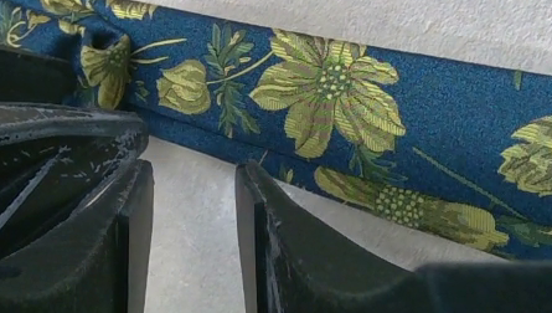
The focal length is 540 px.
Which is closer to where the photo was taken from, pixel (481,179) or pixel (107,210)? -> pixel (107,210)
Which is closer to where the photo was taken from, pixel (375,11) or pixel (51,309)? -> pixel (51,309)
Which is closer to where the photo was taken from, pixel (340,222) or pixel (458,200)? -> pixel (458,200)
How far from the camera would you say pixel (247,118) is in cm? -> 16.1
